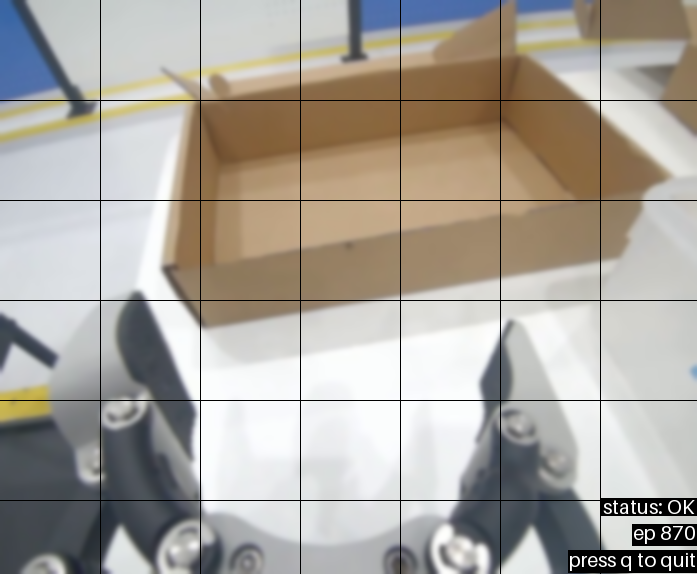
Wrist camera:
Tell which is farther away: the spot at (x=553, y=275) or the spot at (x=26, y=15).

spot at (x=26, y=15)

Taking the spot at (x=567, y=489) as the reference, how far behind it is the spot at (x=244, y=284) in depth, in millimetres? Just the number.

134

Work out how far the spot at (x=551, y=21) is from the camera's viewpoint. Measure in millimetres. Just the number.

1832

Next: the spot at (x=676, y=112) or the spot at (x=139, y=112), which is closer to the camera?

spot at (x=676, y=112)

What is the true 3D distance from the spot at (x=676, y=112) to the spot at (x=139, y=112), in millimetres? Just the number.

1954

